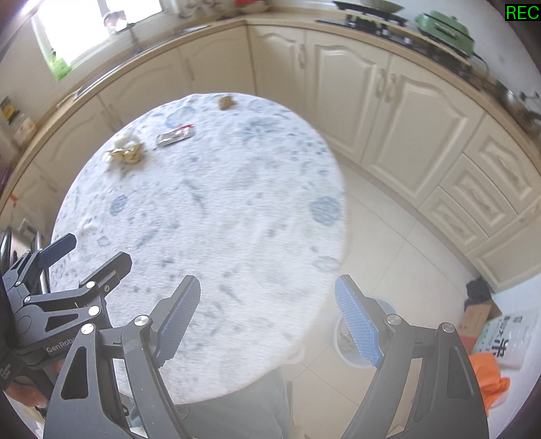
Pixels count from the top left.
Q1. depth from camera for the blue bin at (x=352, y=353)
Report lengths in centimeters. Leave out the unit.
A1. 63.6

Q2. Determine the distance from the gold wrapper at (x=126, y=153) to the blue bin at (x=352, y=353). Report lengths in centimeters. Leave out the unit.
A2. 92.0

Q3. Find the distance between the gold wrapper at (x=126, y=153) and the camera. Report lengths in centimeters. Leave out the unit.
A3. 29.6

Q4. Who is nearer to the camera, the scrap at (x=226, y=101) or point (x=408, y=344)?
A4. point (x=408, y=344)

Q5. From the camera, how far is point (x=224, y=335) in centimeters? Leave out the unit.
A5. 17.7

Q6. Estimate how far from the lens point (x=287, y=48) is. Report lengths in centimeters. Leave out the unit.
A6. 75.3

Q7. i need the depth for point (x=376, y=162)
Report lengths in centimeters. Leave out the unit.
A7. 91.4

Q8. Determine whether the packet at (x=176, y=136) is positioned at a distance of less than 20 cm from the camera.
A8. No.

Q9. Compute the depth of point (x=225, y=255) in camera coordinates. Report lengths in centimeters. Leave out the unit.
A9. 21.6

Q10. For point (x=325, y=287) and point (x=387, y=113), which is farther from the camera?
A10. point (x=387, y=113)

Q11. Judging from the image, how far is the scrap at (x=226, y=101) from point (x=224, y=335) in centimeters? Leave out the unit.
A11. 37.9

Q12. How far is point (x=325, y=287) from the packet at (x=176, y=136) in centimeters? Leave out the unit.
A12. 32.8

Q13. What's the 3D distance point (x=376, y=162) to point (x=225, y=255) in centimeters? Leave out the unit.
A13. 97.8

